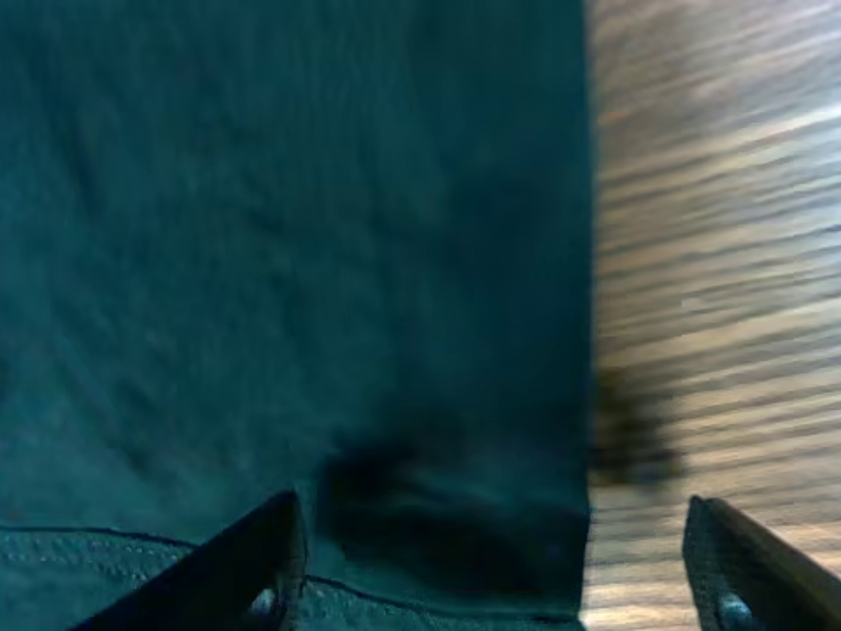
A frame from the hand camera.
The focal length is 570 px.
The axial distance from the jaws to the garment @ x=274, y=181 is 1.2 centimeters.
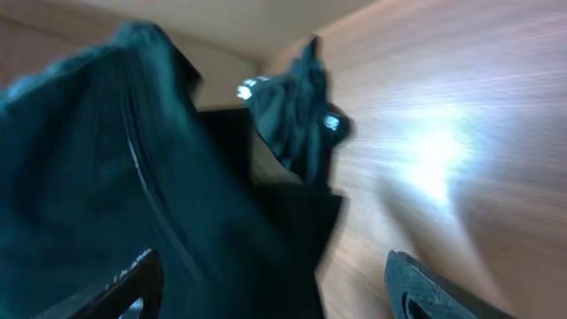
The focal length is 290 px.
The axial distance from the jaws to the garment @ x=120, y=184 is 8.1 centimeters.
